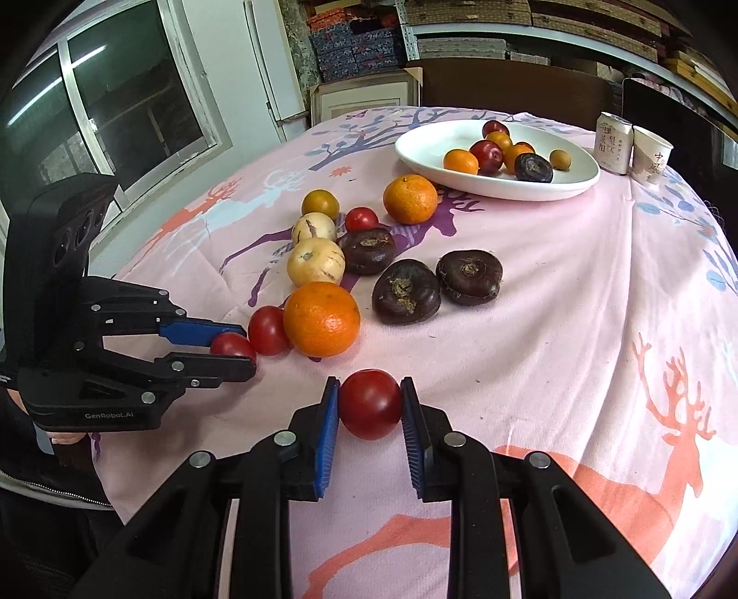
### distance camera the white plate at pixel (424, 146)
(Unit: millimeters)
roughly 336mm

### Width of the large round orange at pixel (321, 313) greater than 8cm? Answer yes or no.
no

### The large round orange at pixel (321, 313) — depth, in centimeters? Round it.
roughly 15cm

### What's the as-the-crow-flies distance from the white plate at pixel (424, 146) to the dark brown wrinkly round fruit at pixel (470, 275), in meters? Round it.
roughly 0.27m

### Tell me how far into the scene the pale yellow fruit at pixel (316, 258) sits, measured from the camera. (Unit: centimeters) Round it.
roughly 19cm

